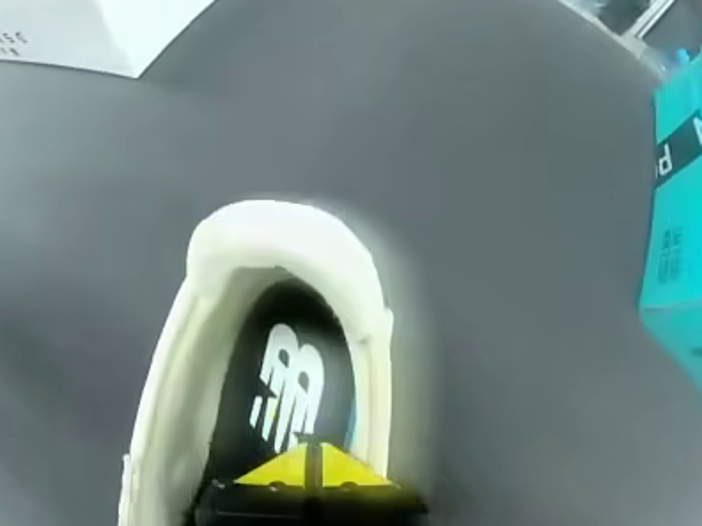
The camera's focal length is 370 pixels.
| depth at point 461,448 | 178 millimetres |
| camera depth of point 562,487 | 177 millimetres |
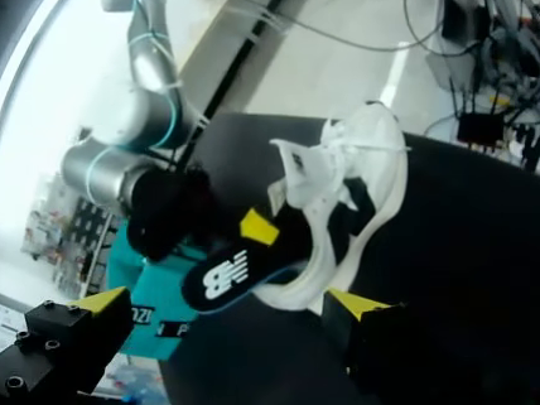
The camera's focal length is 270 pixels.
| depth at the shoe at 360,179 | 290 millimetres |
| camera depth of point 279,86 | 2231 millimetres |
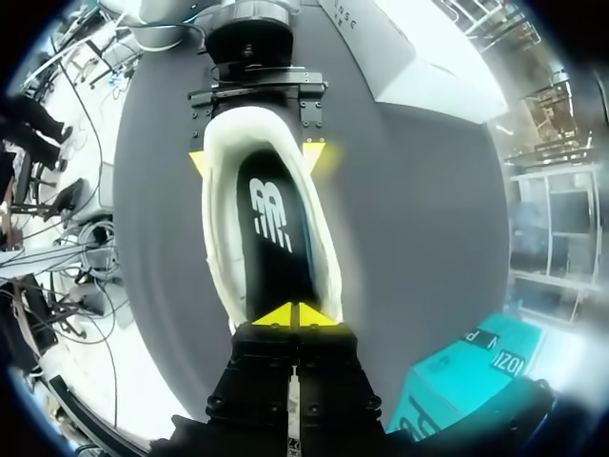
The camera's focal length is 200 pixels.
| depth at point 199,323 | 189 millimetres |
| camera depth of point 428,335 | 230 millimetres |
